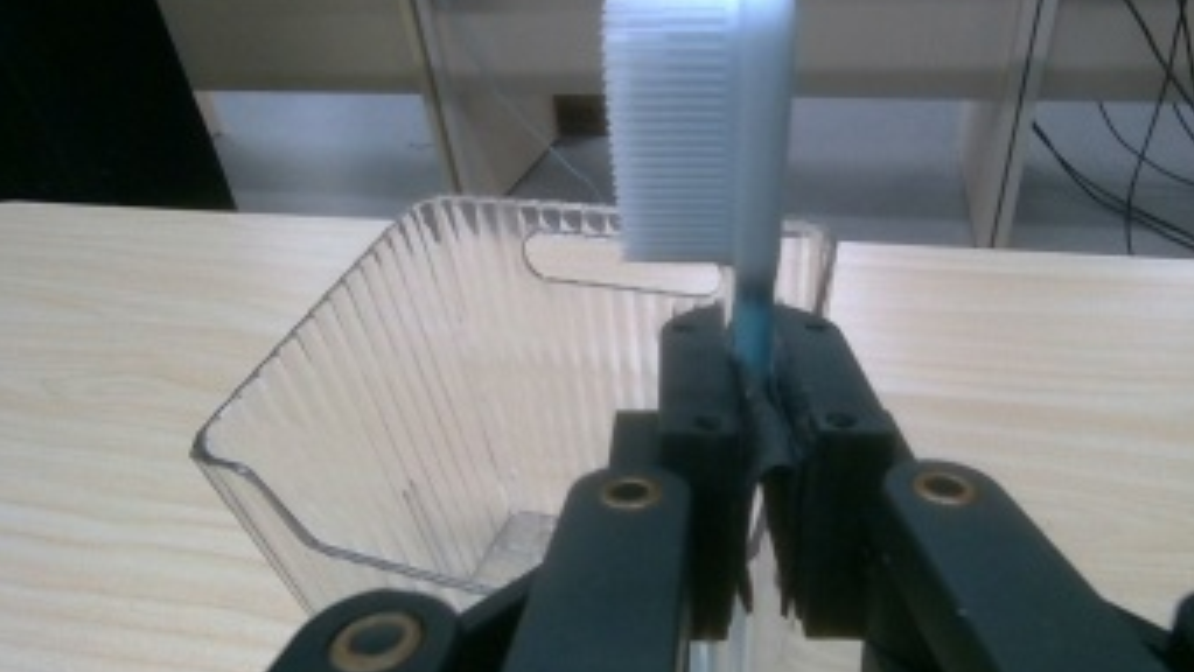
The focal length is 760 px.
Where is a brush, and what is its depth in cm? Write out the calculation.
Location: (698, 47)
Endpoints: (614, 176), (779, 176)
Apparent span = 779 - 614 = 165 px
Physical span ≈ 2.0 cm
Distance = focal length * physical span / apparent span = 760 * 2.0 / 165 = 9.2 cm
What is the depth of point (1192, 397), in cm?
28.6
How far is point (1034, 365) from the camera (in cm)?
30.6
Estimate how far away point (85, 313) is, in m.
0.38
